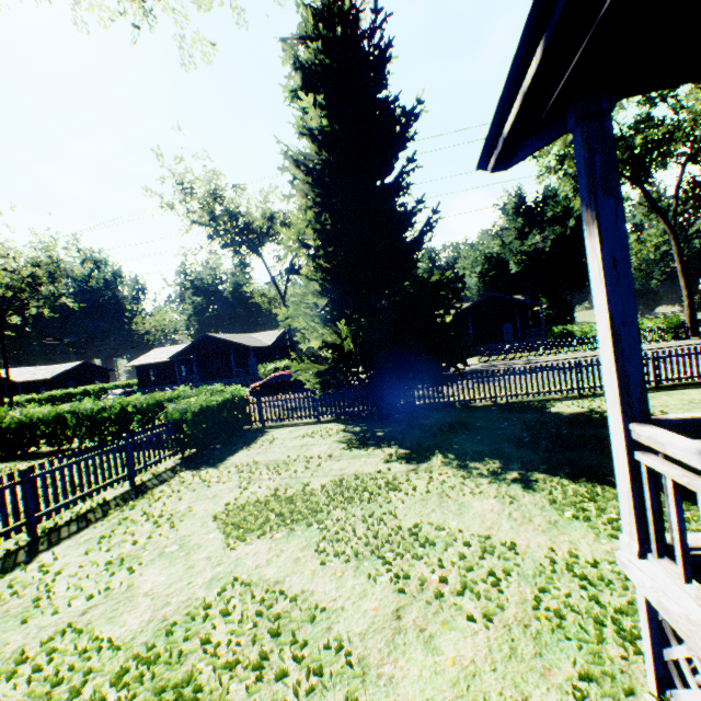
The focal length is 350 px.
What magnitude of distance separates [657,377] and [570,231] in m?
42.3

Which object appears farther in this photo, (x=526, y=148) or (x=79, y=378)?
(x=79, y=378)

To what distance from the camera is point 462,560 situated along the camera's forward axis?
4492 millimetres

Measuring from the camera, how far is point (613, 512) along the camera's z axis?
511 cm

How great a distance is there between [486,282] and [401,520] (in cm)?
5411

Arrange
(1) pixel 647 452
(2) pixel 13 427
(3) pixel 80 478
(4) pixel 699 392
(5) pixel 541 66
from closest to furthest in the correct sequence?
(5) pixel 541 66 < (1) pixel 647 452 < (3) pixel 80 478 < (4) pixel 699 392 < (2) pixel 13 427

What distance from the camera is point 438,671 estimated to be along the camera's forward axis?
3047mm

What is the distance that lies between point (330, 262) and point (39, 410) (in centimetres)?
1581

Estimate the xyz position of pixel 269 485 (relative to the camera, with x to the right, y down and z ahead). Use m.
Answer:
(-1.81, 3.04, 7.89)

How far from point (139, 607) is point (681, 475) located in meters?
5.78

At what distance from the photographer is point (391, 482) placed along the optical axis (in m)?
7.11

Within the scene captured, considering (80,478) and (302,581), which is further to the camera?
(80,478)

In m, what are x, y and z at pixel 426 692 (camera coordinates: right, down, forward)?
(0.63, 2.82, 2.88)

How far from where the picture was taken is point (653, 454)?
255 cm

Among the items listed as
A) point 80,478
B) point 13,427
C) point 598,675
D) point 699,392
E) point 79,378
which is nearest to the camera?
point 598,675

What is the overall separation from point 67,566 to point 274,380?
21721 mm

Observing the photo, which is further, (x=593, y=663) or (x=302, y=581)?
(x=302, y=581)

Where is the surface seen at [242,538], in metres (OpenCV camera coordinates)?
(-1.75, 3.05, 5.70)

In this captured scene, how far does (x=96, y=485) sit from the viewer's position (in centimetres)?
849

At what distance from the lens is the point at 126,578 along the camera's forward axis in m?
5.10

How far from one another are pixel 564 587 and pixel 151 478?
1003cm

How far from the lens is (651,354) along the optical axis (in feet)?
40.7

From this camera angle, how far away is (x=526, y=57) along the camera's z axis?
204 cm
